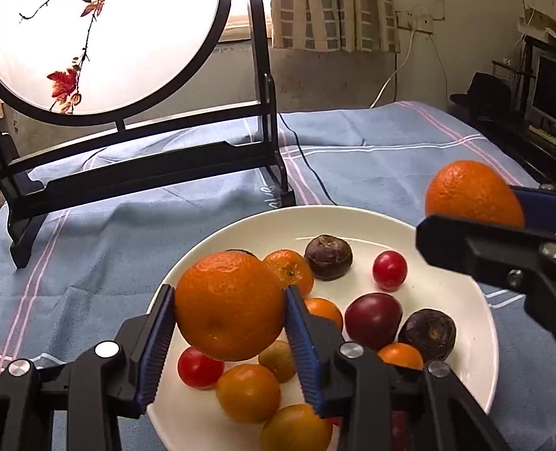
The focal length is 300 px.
Is the distance from the camera to the spot at 408,25 greater than the distance to the spot at 239,434? Reply YES or NO. Answer: YES
Is the distance from the camera to the spot at 303,61 greater than the distance to the spot at 140,193? Reply YES or NO. Answer: YES
Is the distance from the camera to the spot at 247,405 greater than the distance to the spot at 196,164? Reply YES or NO. Answer: NO
I'd like the distance from the camera to the spot at 389,13. (Unit: millimetres) Answer: 724 mm
How much is the distance from the spot at 196,164 to the spot at 239,434? (Unit: millimetres) Answer: 289 mm
